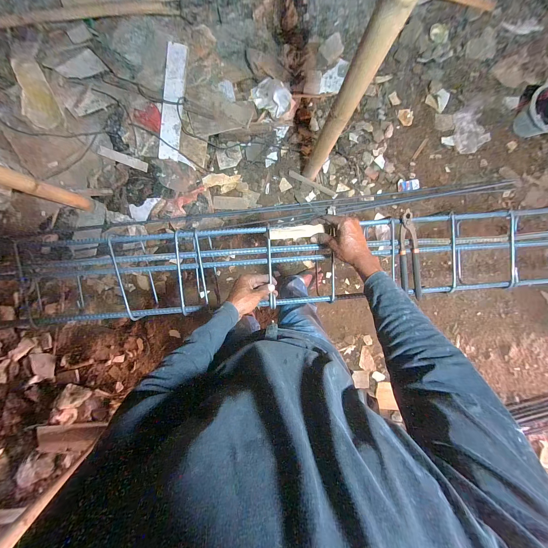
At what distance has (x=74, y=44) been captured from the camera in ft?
3.96

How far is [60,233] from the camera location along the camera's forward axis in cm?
135.2

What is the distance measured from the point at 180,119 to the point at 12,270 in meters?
1.43

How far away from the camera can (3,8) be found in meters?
1.19

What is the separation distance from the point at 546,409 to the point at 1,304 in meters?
3.16

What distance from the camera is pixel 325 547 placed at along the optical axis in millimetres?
150

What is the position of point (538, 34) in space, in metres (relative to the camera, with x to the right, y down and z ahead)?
(1.548, -1.401, 1.366)

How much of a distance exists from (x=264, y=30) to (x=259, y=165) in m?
0.78

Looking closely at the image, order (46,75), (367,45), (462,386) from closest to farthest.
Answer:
1. (462,386)
2. (367,45)
3. (46,75)

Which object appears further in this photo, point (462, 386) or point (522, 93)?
point (522, 93)

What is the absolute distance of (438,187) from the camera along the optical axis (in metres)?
1.33

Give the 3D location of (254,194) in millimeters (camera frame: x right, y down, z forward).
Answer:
(-114, -465, 1359)

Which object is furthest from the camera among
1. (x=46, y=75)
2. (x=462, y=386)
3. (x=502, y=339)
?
(x=502, y=339)

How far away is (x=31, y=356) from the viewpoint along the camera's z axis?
4.496 feet

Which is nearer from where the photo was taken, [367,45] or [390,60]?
[367,45]

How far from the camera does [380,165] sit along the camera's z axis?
1330 millimetres

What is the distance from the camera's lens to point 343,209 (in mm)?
1327

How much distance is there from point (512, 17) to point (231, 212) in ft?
6.53

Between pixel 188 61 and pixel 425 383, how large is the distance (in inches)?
67.60

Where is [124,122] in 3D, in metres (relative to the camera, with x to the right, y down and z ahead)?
(-0.763, -0.775, 1.193)

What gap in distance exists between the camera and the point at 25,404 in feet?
4.40

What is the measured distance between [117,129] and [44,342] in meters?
1.29

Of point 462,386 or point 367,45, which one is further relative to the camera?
point 367,45
